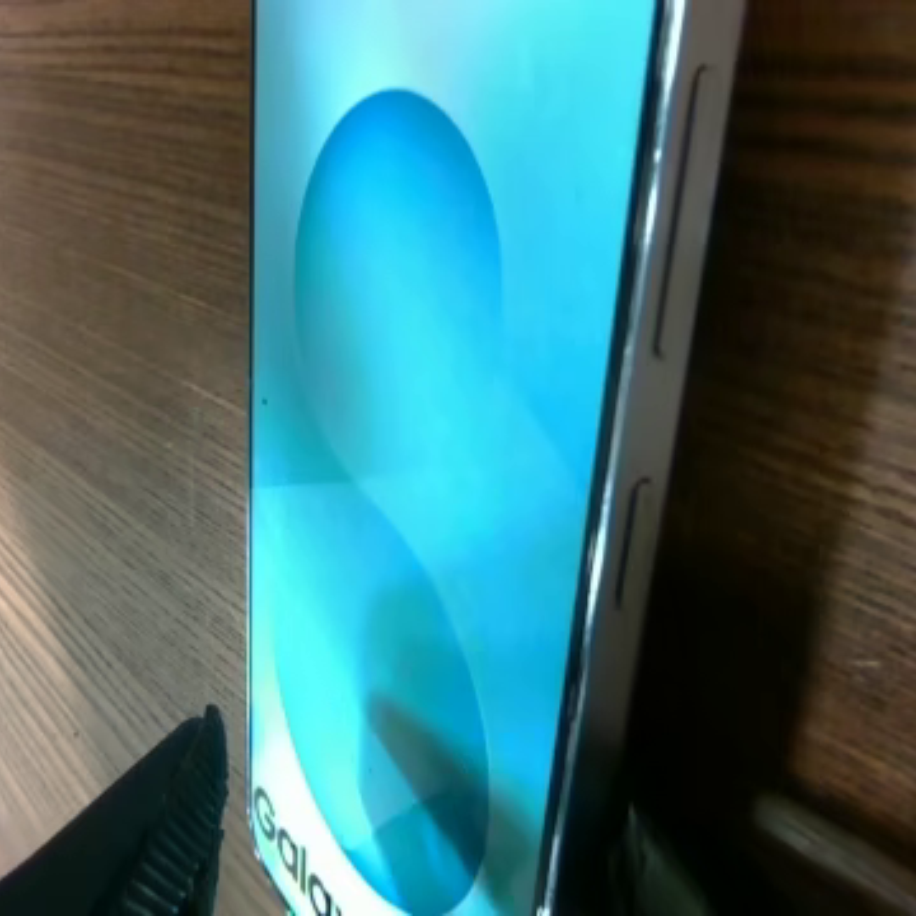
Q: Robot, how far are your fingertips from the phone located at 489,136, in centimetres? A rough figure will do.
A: about 7 cm
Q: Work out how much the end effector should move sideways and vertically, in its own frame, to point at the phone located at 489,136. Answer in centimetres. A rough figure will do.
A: 1 cm to the right, 7 cm up
